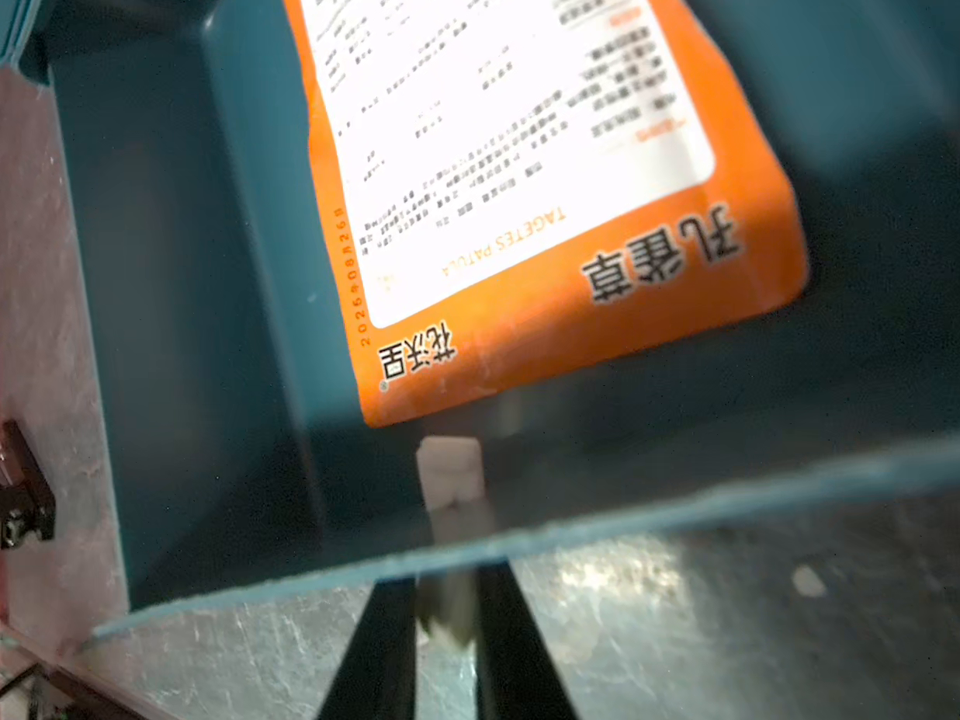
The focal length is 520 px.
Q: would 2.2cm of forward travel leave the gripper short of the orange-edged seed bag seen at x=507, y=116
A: Yes
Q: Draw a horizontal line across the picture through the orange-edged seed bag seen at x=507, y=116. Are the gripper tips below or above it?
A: Below
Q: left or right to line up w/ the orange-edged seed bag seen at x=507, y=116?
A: Right
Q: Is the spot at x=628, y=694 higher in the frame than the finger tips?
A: No
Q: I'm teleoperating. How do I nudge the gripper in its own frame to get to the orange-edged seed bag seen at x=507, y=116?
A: 1.4cm to the right / 6.9cm up / 5.5cm forward
